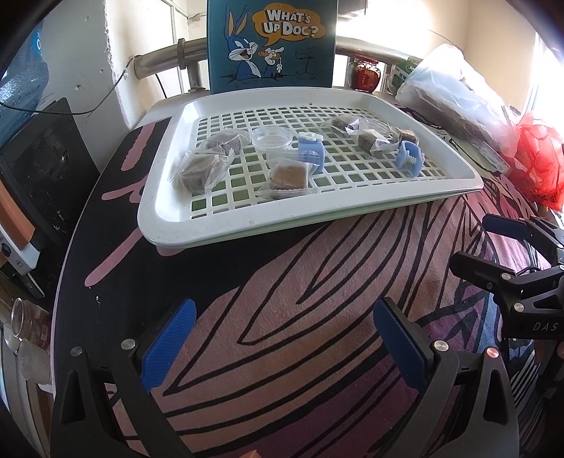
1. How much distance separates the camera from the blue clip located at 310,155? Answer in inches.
6.0in
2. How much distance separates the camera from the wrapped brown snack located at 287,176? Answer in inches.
5.3in
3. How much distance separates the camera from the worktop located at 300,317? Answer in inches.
4.4in
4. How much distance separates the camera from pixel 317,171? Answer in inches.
6.7in
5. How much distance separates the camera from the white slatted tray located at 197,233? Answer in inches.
4.0in
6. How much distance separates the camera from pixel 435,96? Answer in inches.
12.2in
